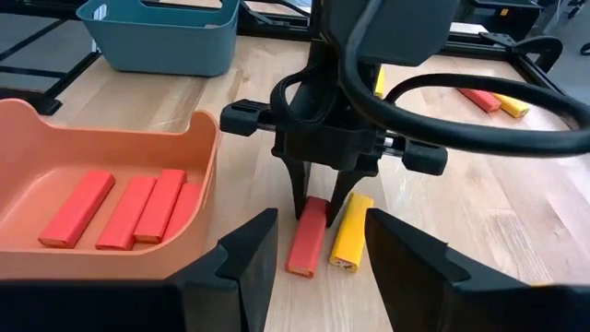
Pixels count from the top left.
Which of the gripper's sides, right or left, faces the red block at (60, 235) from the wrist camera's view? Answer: left
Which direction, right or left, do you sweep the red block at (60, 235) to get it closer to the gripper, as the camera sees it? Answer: right
